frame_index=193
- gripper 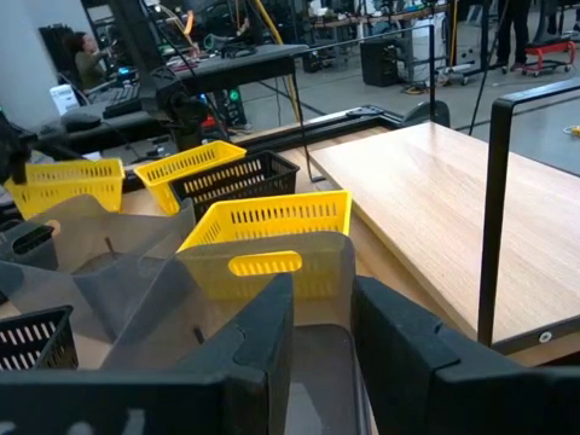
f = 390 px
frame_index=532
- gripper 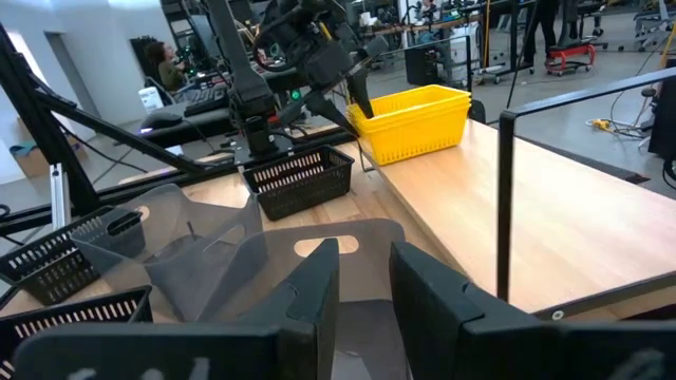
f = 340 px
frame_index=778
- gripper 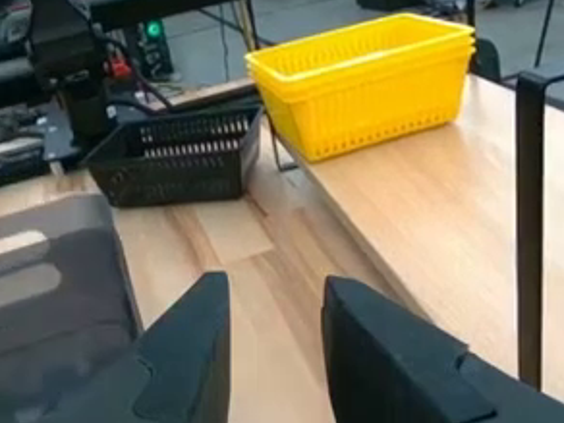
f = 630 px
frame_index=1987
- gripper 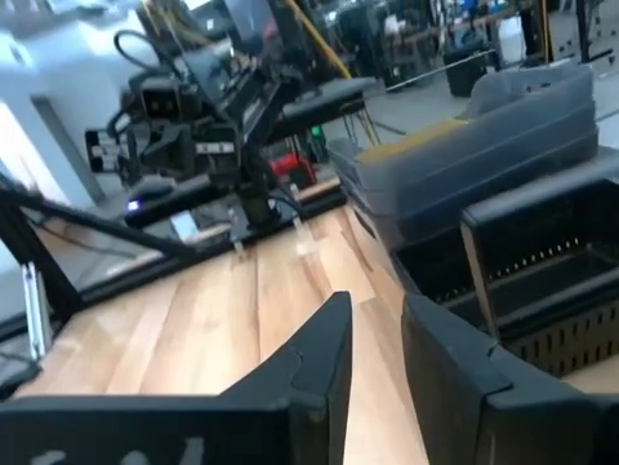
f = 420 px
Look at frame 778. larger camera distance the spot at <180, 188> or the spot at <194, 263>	spot at <180, 188>
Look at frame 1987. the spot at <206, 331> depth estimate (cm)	50.0
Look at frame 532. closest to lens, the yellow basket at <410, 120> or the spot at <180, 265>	spot at <180, 265>
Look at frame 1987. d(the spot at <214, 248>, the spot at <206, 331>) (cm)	24.1
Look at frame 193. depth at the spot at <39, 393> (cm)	3.6
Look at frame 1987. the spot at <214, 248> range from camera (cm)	72.1
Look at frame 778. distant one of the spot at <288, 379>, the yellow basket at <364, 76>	yellow basket at <364, 76>
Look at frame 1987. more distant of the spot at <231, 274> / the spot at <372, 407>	spot at <231, 274>
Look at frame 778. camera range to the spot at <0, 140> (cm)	78.7
